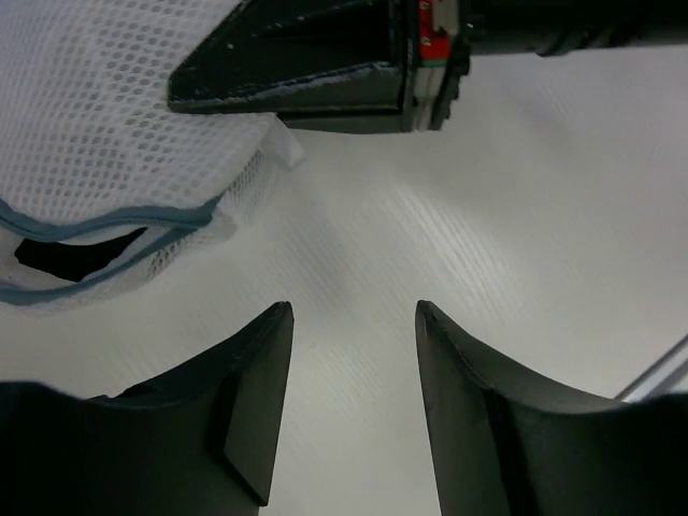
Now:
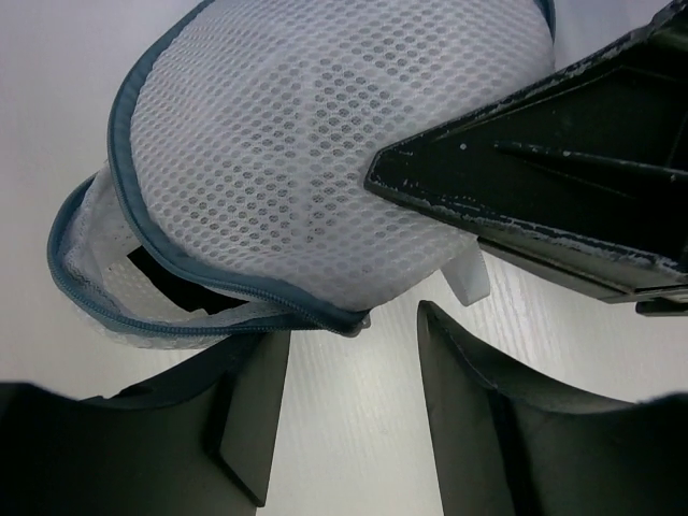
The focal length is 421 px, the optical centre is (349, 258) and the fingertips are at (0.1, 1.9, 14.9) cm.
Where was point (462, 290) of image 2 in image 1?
[285, 163]
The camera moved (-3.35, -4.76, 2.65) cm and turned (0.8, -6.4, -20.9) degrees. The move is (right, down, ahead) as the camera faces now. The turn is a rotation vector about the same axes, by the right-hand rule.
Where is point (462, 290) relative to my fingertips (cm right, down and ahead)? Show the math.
Same point in image 1: (285, 163)
Lens distortion: small
Without the rotation = (285, 163) rotated by (-0.8, 6.4, 20.9) degrees = (368, 162)
Parallax in y = 162 − 290 = -128 px
Pixels from centre = 162 − 258 = -96 px
Depth = (focal length × move down − pixels from centre × move ahead) ÷ parallax = (421 × (-4.76) − (-96) × 2.65) ÷ (-128) = (-2003.96 − (-254.4)) ÷ (-128) = -1749.56 ÷ (-128) = 13.7 cm
Right of the camera = (x − centre x) × depth ÷ focal length = (462 − 349) × 13.7 ÷ 421 = 3.7 cm
Down from the camera = (y − centre y) × depth ÷ focal length = (290 − 258) × 13.7 ÷ 421 = 1.0 cm
From the fingertips = (right, down, depth) − fingertips = (3.7, 1.0, 13.7) − (0.1, 1.9, 14.9) = (3.6, -0.9, -1.2) cm
Between the fingers? maybe
